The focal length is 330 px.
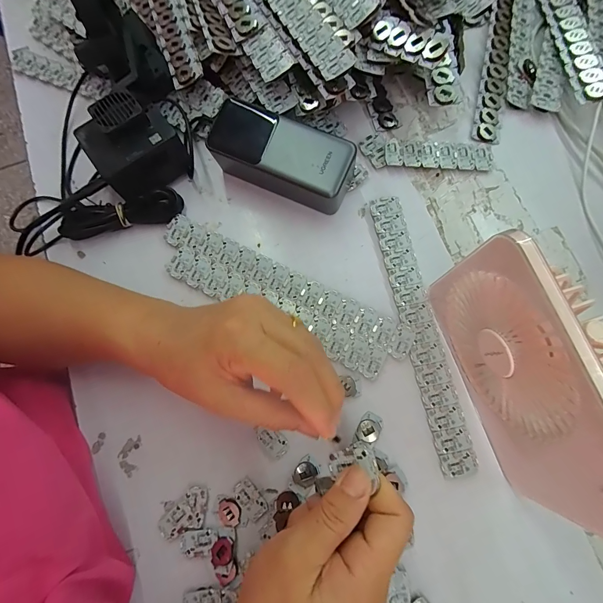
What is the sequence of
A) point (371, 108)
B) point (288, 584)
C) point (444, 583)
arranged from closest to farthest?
point (288, 584), point (444, 583), point (371, 108)

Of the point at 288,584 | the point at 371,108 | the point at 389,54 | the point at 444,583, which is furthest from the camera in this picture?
the point at 371,108

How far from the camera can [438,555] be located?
259mm

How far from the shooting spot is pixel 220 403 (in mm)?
196

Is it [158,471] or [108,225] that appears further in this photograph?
[108,225]

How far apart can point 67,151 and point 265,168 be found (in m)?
0.222

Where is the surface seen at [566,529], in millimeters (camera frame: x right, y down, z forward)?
(209, 180, 262)

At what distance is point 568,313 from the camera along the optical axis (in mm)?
172

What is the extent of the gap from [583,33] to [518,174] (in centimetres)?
16.1

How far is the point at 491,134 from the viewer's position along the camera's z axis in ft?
1.127

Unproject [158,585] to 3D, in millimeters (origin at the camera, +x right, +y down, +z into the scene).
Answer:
(-111, 221, 259)

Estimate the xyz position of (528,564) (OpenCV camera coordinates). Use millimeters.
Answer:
(175, 203, 257)

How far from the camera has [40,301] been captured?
0.812 ft

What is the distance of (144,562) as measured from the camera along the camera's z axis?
0.866 feet

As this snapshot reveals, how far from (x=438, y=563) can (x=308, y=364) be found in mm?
211

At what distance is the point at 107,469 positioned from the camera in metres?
0.283

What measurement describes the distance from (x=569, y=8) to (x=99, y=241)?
54.7 centimetres

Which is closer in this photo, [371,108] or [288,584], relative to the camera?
[288,584]

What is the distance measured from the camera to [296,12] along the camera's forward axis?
11.32 inches

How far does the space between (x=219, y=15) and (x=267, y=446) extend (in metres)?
0.395

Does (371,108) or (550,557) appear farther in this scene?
(371,108)

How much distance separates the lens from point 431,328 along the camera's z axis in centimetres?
29.9

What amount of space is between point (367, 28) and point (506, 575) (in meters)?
0.473
